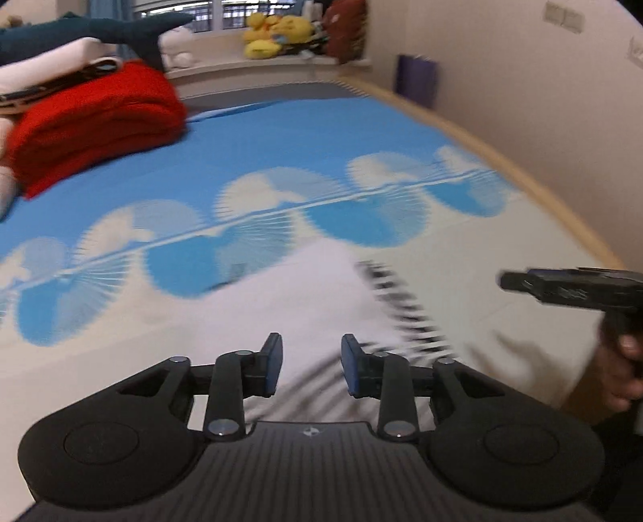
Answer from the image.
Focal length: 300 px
Estimate how far from the lens point <362, 373> is. Use cm.
Answer: About 10.2cm.
Does the camera see point <491, 142> at a greater distance than point <98, 127>?
Answer: Yes.
Say which is nearer to the lens: point <368, 79> or point <193, 247>.
Answer: Point <193, 247>.
Which of these two is further from the camera: point <326, 48>, point <122, 135>?
Answer: Point <326, 48>.
